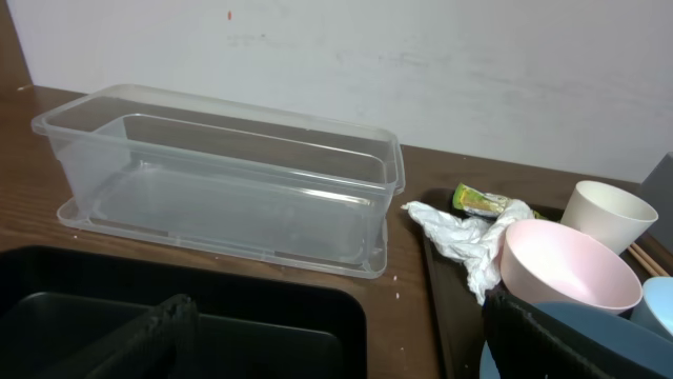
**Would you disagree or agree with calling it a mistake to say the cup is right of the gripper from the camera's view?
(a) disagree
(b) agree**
a

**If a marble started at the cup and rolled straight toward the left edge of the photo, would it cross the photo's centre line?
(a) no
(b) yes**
b

